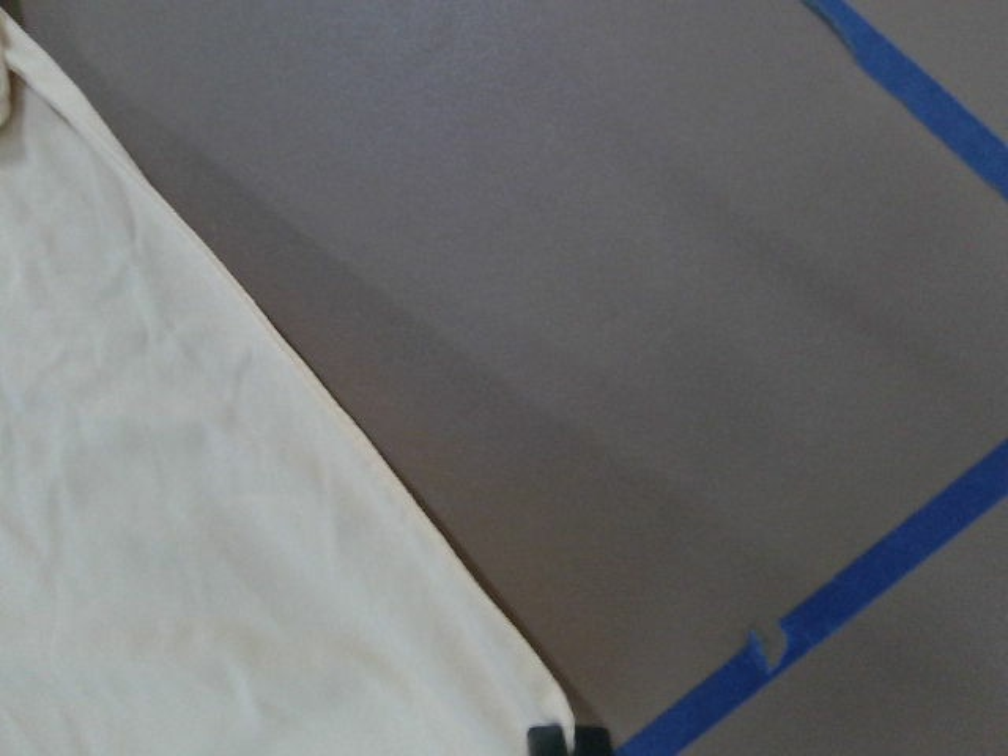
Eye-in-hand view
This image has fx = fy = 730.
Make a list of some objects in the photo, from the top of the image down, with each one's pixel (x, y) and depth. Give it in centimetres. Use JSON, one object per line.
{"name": "blue tape strip", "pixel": [953, 123], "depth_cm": 19.0}
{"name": "blue tape strip", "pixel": [982, 487], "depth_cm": 18.1}

